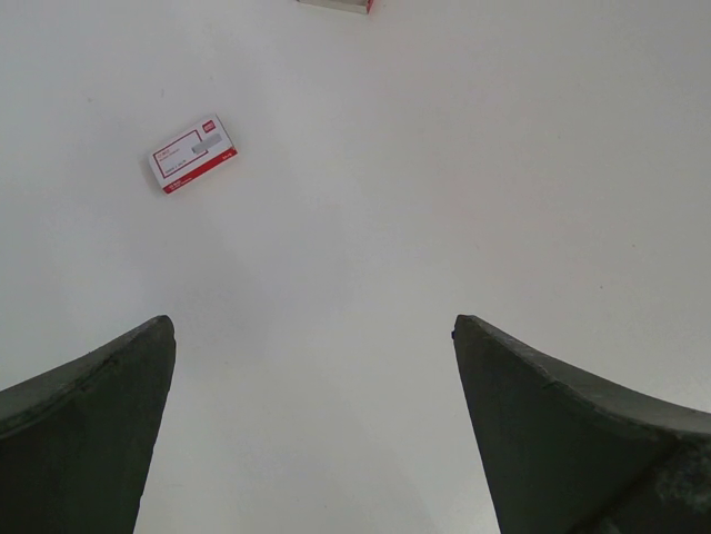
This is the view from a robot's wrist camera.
**How far is pixel column 349, row 427 from me, looking through this camera?**
Somewhere near 336 mm.

**Pixel column 456, row 421 and pixel column 542, row 32: which of them is farther from the lens?**
Pixel column 542, row 32 is further away.

**Distance of pixel column 192, row 426 from camera < 800 mm? Reply YES or NO.**
YES.

